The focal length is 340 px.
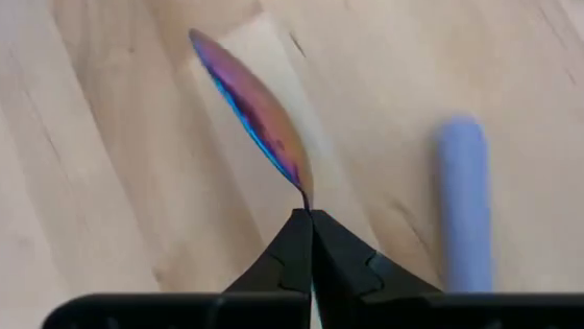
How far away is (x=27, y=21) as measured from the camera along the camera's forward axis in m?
0.16

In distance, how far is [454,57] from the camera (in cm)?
12.6

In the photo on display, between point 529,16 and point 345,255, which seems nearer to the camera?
point 345,255

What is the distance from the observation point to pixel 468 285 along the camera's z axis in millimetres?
121

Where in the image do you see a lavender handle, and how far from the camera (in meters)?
(463,200), 0.121 meters

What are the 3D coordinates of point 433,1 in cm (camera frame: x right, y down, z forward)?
(5.4, -6.2, 12.8)

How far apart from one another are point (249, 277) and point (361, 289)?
0.81 inches

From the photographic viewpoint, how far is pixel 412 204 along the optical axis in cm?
12.7

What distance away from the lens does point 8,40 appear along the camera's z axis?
0.16 metres

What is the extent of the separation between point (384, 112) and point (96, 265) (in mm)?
142

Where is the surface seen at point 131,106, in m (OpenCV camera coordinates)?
(-0.072, -0.026, 0.150)

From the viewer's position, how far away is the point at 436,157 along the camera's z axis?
126mm

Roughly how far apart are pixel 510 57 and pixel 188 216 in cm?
13.9

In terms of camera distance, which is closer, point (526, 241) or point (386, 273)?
point (386, 273)

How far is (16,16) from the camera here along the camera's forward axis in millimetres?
163

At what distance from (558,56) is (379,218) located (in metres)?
0.09

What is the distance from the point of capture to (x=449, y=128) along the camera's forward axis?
0.12m

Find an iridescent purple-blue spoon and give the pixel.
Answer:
(253,110)

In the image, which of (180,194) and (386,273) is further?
(180,194)
